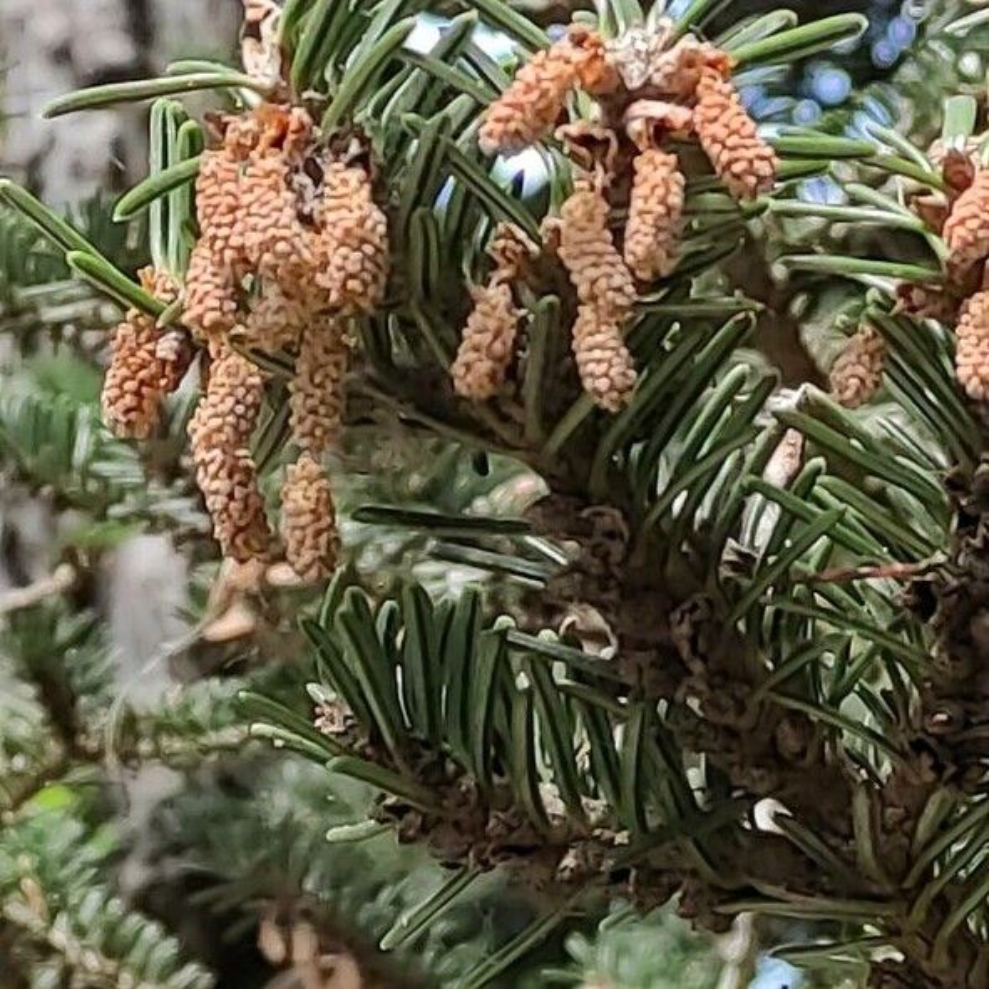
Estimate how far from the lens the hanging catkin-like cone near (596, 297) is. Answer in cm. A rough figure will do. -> 26
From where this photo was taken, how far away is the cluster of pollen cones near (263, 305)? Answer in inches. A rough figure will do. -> 11
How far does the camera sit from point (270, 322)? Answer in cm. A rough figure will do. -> 27
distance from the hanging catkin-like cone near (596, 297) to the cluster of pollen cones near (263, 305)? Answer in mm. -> 35
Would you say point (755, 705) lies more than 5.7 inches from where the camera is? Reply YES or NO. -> YES.
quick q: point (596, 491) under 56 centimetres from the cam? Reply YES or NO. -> YES.
